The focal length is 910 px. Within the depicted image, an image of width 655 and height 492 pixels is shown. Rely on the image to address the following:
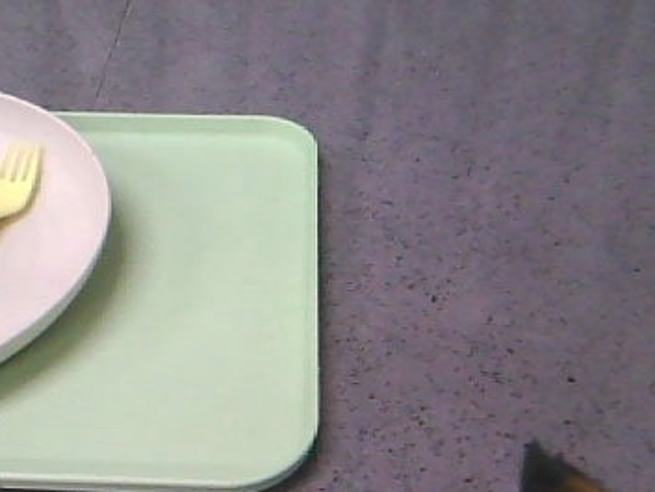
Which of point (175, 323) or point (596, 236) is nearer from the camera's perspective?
point (175, 323)

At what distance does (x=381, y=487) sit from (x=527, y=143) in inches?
10.32

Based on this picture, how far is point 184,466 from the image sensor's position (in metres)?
0.33

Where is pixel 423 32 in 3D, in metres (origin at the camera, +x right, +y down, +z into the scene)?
(0.065, -0.147, 0.650)

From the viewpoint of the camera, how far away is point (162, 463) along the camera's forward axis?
0.34m

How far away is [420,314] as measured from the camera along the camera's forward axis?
412 mm

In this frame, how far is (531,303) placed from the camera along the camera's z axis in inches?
16.57

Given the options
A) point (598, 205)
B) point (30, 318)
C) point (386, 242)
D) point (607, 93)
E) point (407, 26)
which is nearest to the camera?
point (30, 318)

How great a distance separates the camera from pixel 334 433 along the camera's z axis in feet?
1.16

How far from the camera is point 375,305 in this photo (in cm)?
41.6

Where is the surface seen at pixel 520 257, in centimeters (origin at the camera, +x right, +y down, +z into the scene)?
(9.1, 0.6, 44.8)

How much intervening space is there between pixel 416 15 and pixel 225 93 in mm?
175

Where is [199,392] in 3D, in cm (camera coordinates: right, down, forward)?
(-5.2, 5.9, 36.5)

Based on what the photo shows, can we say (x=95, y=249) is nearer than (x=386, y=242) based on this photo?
Yes

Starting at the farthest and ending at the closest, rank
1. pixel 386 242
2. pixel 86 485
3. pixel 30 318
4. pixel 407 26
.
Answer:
1. pixel 407 26
2. pixel 386 242
3. pixel 30 318
4. pixel 86 485

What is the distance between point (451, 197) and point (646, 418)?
161 millimetres

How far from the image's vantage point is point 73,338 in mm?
388

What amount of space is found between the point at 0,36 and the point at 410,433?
440 millimetres

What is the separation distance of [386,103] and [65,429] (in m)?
0.30

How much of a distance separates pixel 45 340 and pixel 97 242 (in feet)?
0.17

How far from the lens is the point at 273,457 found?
0.34 m

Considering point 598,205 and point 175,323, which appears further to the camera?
point 598,205

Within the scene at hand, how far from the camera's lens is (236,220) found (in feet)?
1.52
